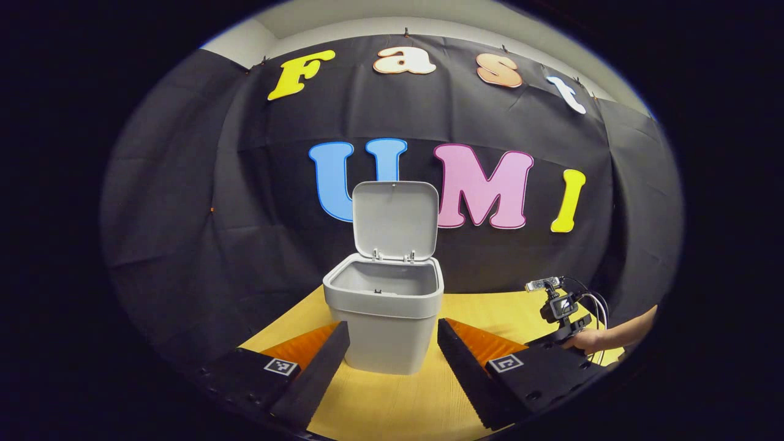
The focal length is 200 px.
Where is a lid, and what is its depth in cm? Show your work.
Location: (395, 204)
Endpoints: (353, 221), (437, 221)
Apparent size = 437 - 353 = 84 px
True size ≈ 20.1 cm
Distance from the camera = focal length · true size / apparent size = 200 · 20.1 / 84 = 47.9 cm
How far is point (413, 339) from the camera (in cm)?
29.5
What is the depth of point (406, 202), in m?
0.44
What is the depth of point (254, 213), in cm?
68.7
